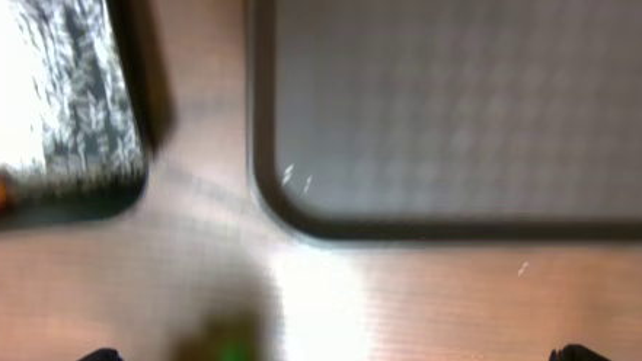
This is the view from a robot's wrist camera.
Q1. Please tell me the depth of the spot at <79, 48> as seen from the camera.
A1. 235 mm.

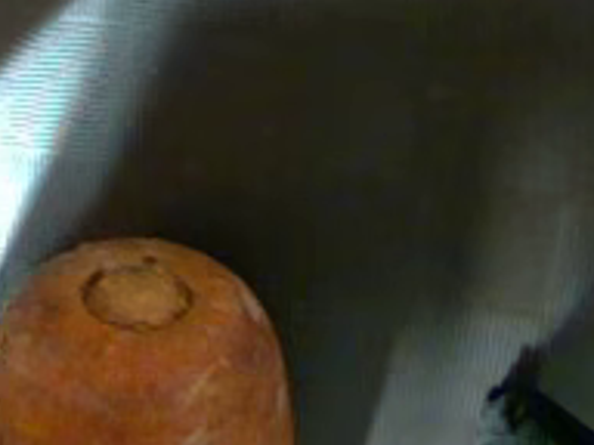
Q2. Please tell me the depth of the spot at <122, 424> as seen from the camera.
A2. 80 mm.

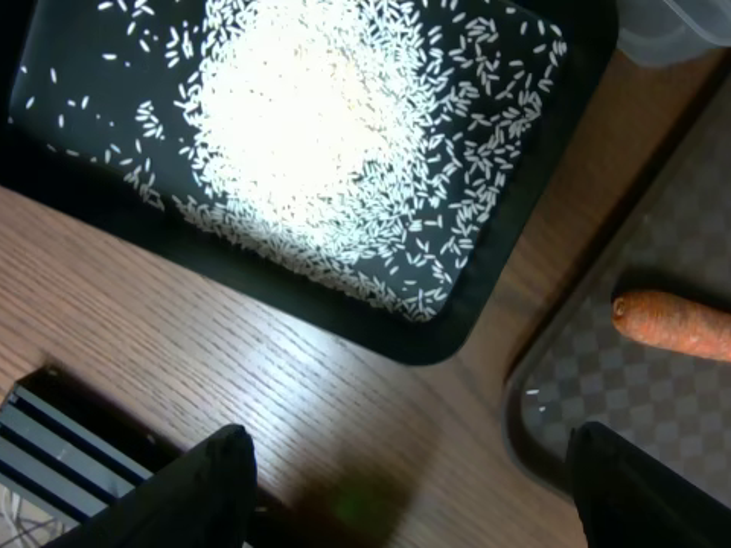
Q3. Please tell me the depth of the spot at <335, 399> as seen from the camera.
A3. 285 mm.

